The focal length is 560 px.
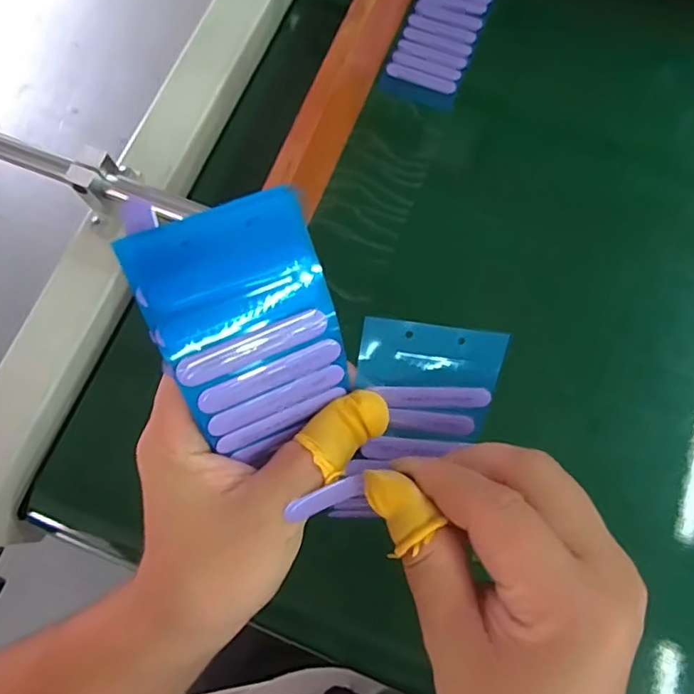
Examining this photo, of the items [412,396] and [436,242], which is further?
[436,242]

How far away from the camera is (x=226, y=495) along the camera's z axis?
0.20 metres

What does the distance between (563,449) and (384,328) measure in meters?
0.51

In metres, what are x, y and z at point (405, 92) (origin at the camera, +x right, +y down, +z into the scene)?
(0.043, -0.183, 0.415)

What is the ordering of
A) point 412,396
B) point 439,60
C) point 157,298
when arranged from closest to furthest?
point 157,298
point 412,396
point 439,60

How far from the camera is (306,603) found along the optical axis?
1.295ft

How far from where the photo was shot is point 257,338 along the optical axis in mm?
187

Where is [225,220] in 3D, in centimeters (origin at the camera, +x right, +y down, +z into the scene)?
(-3.7, -3.9, 17.9)

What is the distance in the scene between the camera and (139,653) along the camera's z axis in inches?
8.42

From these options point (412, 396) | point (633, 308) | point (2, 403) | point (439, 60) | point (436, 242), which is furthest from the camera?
point (436, 242)

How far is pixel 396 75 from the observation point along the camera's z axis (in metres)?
0.42

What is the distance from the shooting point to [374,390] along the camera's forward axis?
0.22 m

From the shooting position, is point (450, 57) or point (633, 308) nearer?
point (450, 57)

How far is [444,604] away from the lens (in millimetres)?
172

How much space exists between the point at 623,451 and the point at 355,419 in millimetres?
503

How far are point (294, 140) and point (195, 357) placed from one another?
0.627ft

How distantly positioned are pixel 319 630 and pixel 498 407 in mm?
394

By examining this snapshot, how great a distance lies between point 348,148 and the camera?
40.0 cm

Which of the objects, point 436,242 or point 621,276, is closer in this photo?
point 621,276

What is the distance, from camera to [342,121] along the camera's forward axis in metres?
0.38

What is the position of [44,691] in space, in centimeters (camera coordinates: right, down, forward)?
(-12.7, 14.5, 23.4)

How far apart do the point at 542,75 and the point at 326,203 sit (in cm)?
37.4

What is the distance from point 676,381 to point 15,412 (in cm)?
58.4
